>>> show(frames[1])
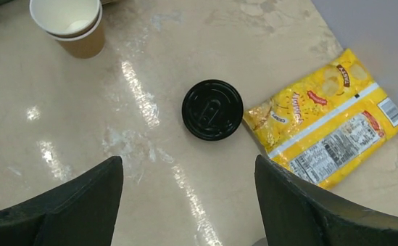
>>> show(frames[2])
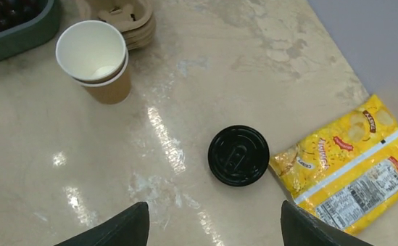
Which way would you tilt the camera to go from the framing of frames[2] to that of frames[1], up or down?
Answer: Down
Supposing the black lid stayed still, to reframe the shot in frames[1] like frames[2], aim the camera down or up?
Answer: Up
